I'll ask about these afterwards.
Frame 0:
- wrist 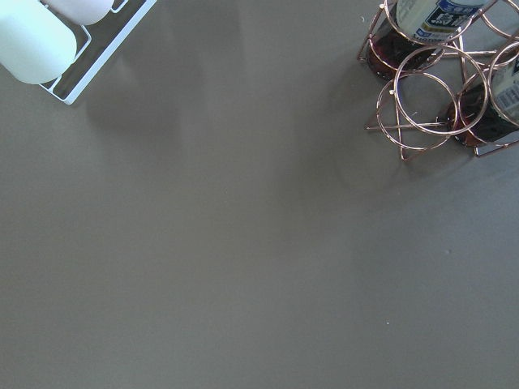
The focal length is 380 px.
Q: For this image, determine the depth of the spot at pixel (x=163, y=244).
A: Approximately 45.8 centimeters.
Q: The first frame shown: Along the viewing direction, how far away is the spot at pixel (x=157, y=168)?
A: Approximately 47.5 centimeters.
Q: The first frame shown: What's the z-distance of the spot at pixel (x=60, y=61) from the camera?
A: Approximately 39.2 centimeters.
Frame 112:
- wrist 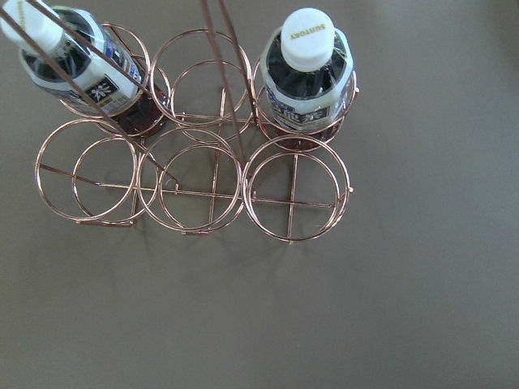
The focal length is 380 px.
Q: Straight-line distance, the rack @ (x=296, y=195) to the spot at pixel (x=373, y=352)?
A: Approximately 18.8 centimeters.
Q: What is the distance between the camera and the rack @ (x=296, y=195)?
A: Approximately 43.4 centimeters.
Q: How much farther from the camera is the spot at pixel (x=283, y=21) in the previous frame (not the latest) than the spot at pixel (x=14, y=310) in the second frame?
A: 7.8 centimeters.
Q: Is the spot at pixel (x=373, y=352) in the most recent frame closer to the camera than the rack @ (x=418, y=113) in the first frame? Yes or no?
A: Yes.
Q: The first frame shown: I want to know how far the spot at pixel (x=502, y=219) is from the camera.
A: Approximately 45.7 centimeters.
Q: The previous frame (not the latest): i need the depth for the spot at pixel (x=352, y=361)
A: Approximately 43.1 centimeters.
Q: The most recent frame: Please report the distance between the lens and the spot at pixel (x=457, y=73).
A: Approximately 44.5 centimeters.
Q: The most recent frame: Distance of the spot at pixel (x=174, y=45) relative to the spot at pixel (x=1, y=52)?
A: Approximately 22.6 centimeters.
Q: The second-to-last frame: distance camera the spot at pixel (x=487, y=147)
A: Approximately 47.3 centimeters.
